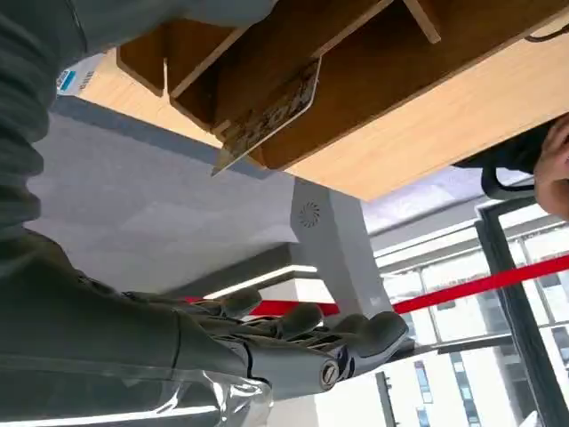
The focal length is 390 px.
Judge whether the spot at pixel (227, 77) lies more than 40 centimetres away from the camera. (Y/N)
N
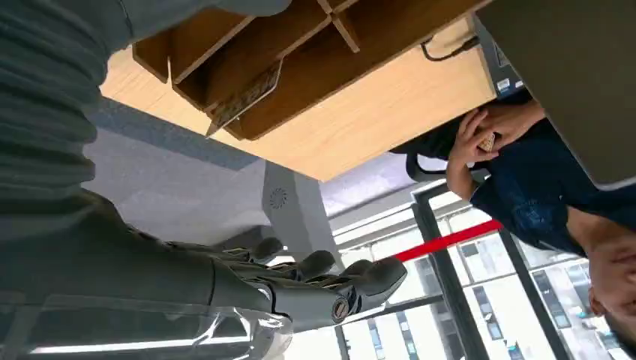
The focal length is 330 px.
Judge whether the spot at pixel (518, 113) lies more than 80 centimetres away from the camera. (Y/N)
N
